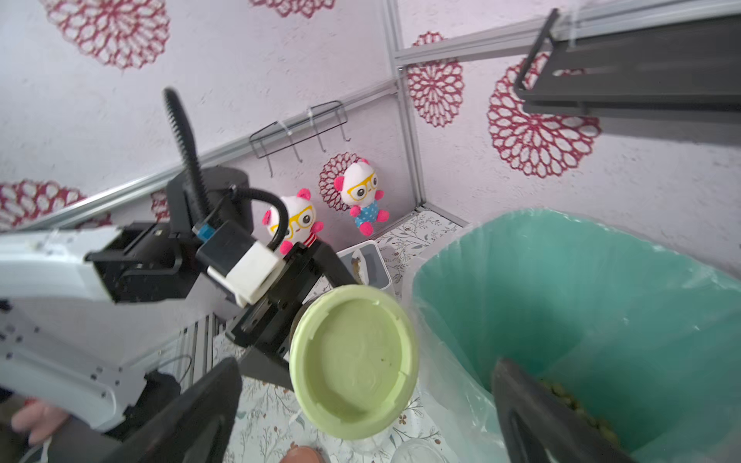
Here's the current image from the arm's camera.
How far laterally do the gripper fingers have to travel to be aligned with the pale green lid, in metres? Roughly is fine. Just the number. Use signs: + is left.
0.01
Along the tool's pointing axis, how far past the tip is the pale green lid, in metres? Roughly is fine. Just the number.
0.04
